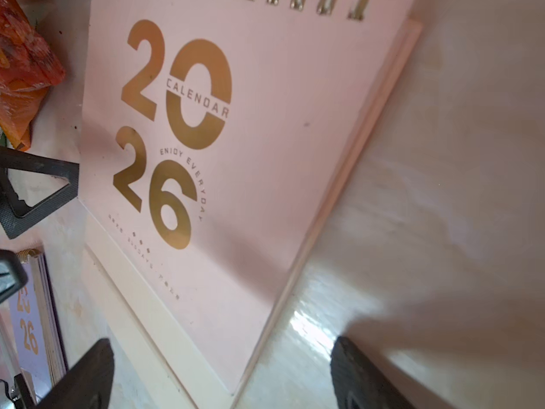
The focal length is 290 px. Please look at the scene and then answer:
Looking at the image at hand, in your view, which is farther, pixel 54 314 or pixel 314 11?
pixel 54 314

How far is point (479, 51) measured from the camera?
74mm

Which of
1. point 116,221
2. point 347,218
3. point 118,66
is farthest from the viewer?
point 116,221

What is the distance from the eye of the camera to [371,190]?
0.303 feet

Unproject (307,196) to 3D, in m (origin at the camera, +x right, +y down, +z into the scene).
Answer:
(0.010, -0.003, 0.092)

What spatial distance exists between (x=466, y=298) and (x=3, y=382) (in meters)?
0.677

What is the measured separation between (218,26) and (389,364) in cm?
11.5

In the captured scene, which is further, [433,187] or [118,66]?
[118,66]

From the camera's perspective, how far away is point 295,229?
0.097 metres

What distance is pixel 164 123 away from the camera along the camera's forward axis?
119 mm

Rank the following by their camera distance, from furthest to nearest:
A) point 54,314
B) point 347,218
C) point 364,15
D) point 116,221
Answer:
point 54,314, point 116,221, point 347,218, point 364,15

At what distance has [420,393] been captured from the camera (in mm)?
96

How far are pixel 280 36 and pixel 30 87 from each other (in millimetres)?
202

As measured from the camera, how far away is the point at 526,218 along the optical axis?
0.252 ft

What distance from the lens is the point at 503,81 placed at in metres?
0.074

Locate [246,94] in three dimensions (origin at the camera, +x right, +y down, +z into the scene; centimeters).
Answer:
(-0.9, -3.4, 9.4)

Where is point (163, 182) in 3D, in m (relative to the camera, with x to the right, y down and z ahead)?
(-0.051, -0.009, 0.126)

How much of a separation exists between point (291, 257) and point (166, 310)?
0.295 feet

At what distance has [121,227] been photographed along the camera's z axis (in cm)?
15.6

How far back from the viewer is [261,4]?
85mm

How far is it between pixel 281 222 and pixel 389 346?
0.047 metres

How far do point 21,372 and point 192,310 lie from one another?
1.710 feet

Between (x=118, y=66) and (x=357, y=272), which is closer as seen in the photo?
(x=357, y=272)
